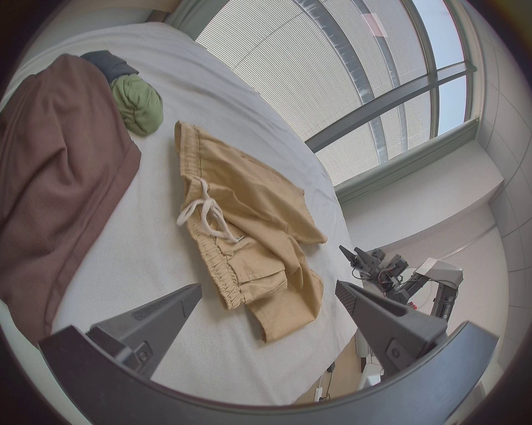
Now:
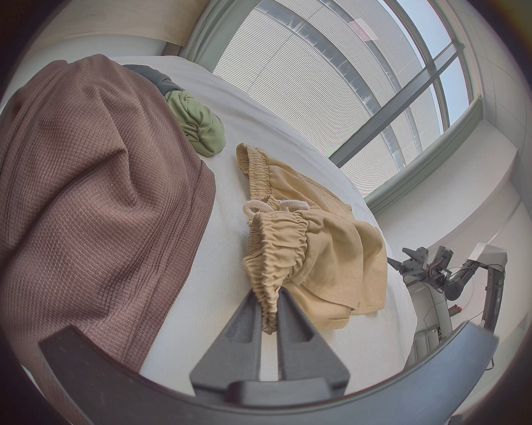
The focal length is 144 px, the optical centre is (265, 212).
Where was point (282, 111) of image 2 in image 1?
[263, 86]
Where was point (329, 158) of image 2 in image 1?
[307, 139]
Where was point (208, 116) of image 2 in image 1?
[145, 100]
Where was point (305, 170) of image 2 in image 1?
[258, 149]
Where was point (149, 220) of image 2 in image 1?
[78, 194]
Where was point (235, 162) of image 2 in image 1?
[170, 138]
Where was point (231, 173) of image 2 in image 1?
[160, 152]
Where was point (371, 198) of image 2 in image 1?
[343, 187]
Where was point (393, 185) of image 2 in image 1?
[367, 178]
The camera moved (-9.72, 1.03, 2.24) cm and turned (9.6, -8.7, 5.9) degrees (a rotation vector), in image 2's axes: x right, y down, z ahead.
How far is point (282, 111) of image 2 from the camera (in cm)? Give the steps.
In image 1: (263, 86)
Lens distortion: too large to triangulate
Depth by eye ≈ 103.7 cm
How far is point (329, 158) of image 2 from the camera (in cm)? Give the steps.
In image 1: (307, 139)
Lens distortion: too large to triangulate
Depth by eye ≈ 139.1 cm
